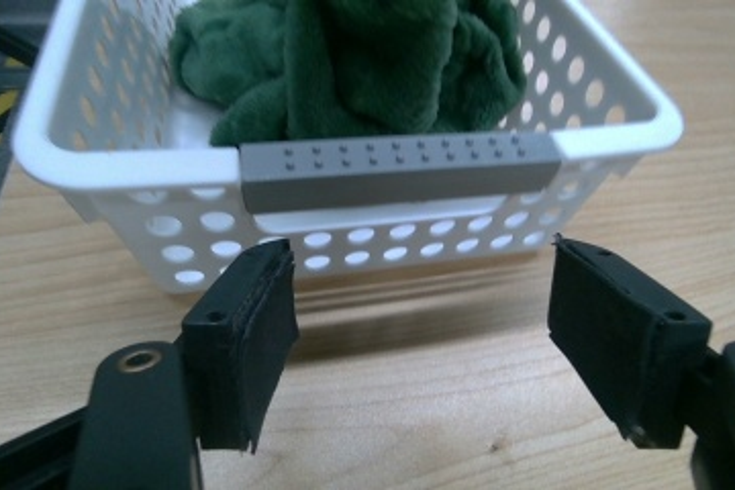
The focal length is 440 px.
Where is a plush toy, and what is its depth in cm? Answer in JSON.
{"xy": [319, 68], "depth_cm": 15.0}
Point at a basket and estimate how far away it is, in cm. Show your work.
Pixel: (390, 201)
Edges: (13, 145), (668, 145)
Apparent span = 668 - 13 = 655 px
Real span ~ 16.2 cm
Distance = focal length * real span / apparent span = 440 * 16.2 / 655 = 10.9 cm
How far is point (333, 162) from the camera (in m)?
0.10
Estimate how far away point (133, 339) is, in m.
0.15
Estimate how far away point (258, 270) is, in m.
0.09
